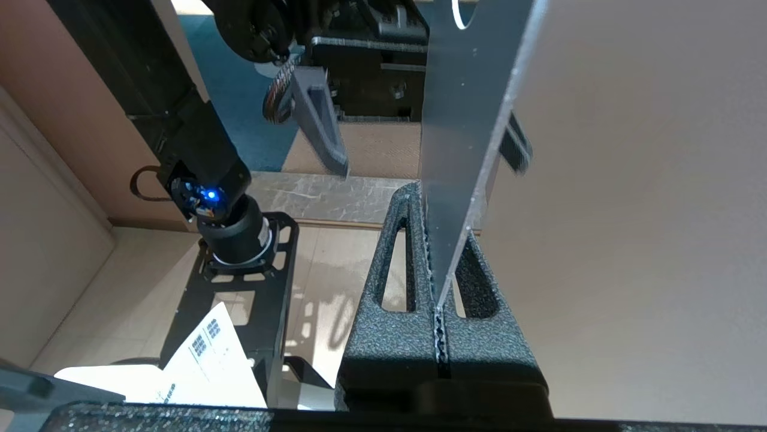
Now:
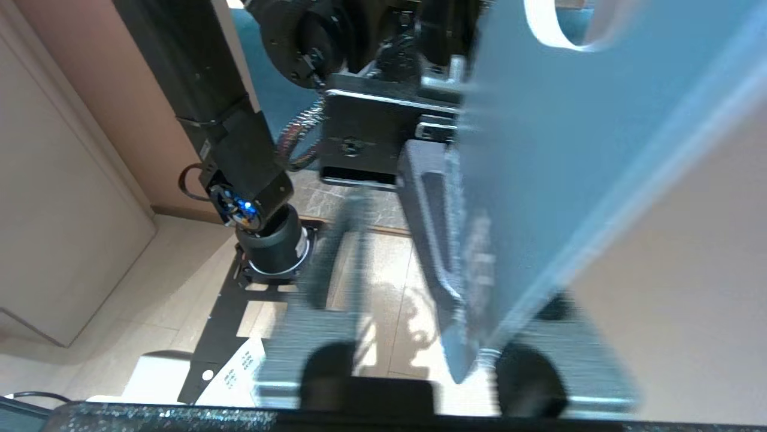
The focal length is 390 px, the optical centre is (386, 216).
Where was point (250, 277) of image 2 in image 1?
[215, 269]
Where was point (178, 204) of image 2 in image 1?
[137, 214]
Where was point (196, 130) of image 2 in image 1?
[150, 124]
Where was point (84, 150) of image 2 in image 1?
[30, 164]
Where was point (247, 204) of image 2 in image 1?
[210, 193]
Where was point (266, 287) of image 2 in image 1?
[232, 277]
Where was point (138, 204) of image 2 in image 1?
[94, 217]
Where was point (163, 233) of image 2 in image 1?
[123, 245]
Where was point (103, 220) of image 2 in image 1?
[57, 235]
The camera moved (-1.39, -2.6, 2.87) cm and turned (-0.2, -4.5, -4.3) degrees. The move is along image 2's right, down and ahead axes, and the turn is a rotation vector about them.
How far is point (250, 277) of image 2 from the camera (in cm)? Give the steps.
Same point in image 1: (215, 269)
Lens distortion: small
Corrected for the turn = (215, 269) rotated by (0.2, 4.5, 4.3) degrees = (247, 255)
Parallax in y = 255 - 277 = -22 px
Pixels from centre = 255 - 216 = 39 px
Depth = (focal length * move down - pixels from centre * move ahead) / parallax = (390 * (-2.6) - 39 * 2.87) / (-22) = (-1014 - 111.93) / (-22) = -1125.93 / (-22) = 51.2 cm
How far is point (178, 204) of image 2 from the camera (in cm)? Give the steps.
Same point in image 1: (137, 214)
Lens distortion: small
Corrected for the turn = (137, 214) rotated by (0.2, 4.5, 4.3) degrees = (179, 196)
Parallax in y = 196 - 204 = -8 px, too small to triangulate
Depth by eye ~ 122.0 cm
